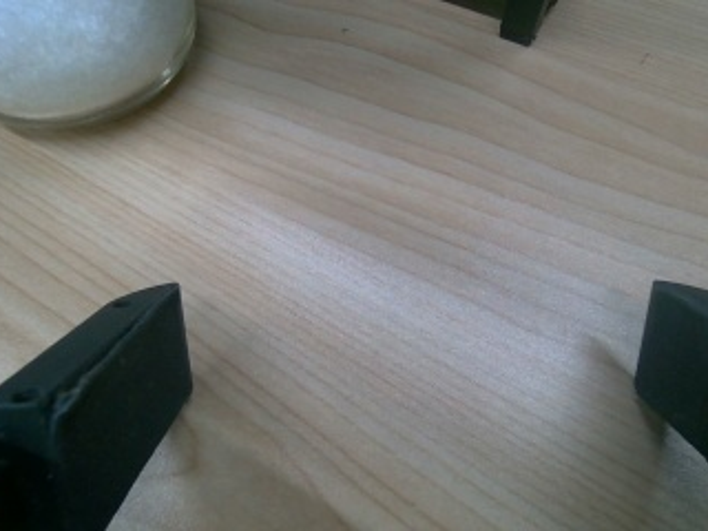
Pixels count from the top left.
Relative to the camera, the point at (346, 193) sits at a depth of 9.6cm.
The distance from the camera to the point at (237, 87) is 11.1cm.
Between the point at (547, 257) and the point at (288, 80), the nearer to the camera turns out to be the point at (547, 257).
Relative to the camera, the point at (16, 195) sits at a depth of 9.8cm.
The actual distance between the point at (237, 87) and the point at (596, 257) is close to 8.5cm.
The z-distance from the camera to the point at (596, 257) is 8.8cm.
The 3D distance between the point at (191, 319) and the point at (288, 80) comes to 6.0cm.
